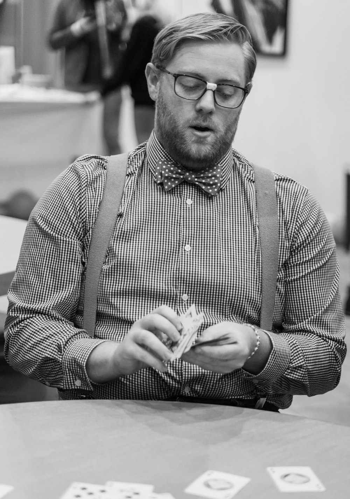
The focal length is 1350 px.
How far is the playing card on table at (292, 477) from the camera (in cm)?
188.8
